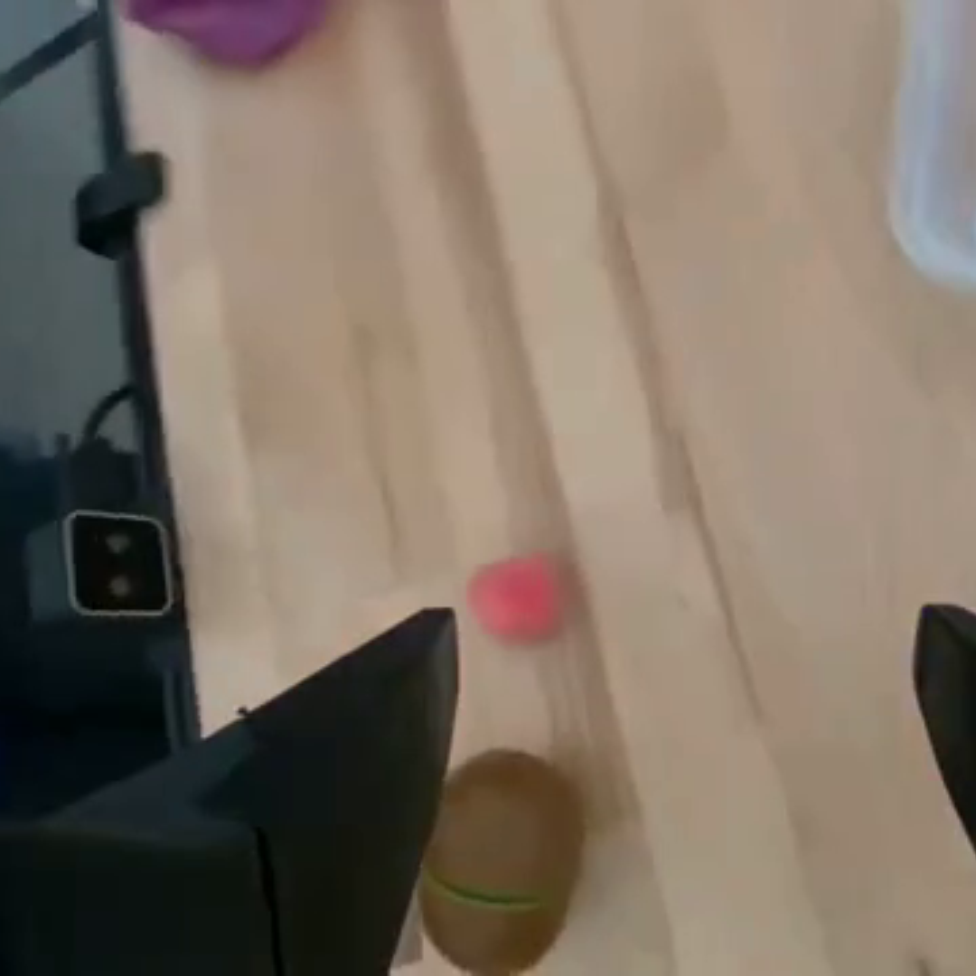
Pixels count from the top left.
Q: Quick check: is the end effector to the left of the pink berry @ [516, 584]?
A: No.
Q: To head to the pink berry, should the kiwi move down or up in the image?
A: up
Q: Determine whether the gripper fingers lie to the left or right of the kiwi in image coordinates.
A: right
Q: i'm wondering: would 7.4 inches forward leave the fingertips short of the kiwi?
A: No.
